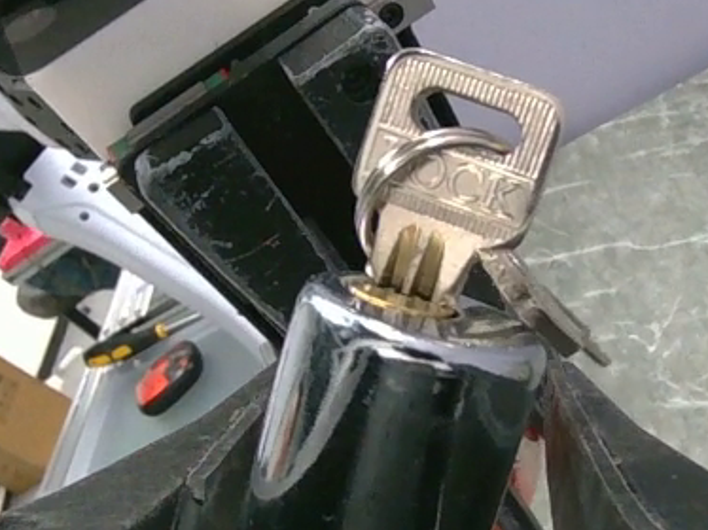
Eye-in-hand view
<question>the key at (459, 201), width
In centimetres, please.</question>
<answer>2.8cm</answer>
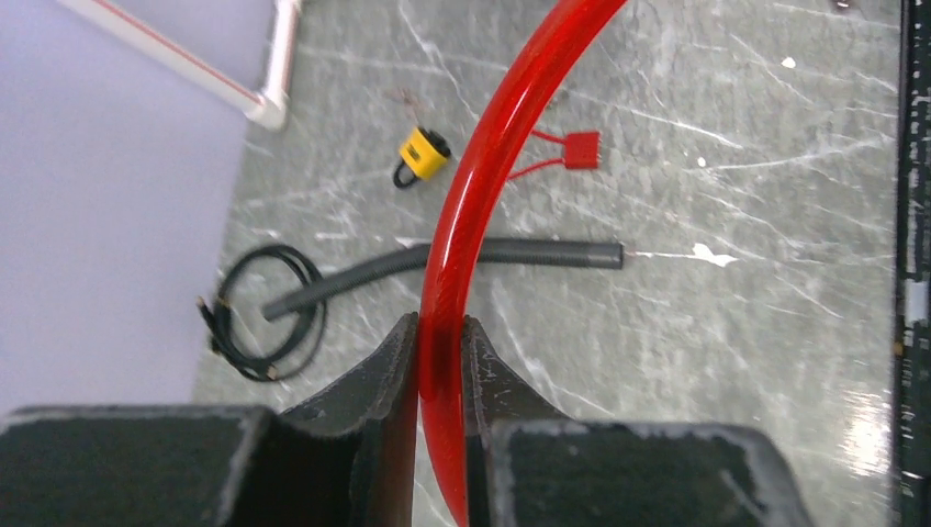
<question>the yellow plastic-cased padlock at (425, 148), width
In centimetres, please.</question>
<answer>4.6cm</answer>
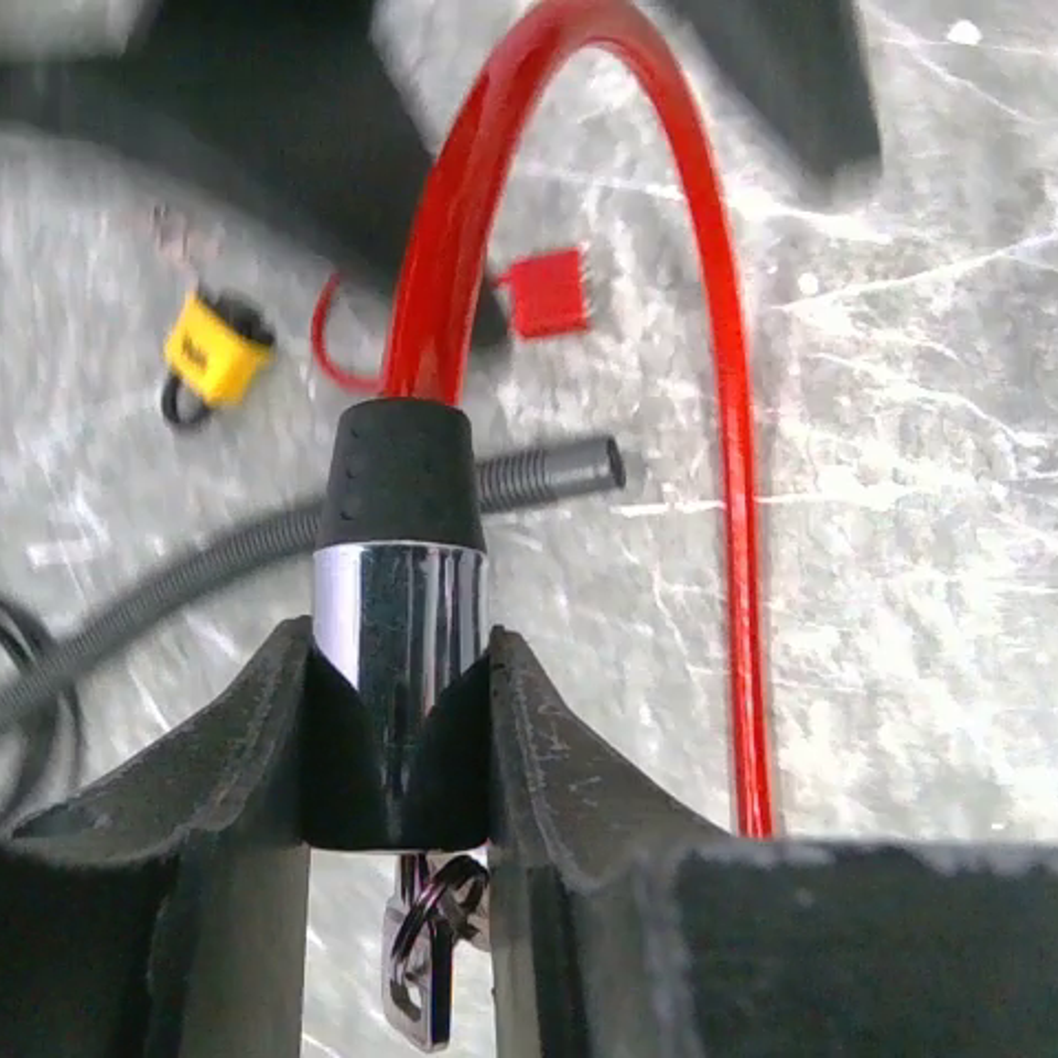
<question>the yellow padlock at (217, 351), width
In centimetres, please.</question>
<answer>4.8cm</answer>
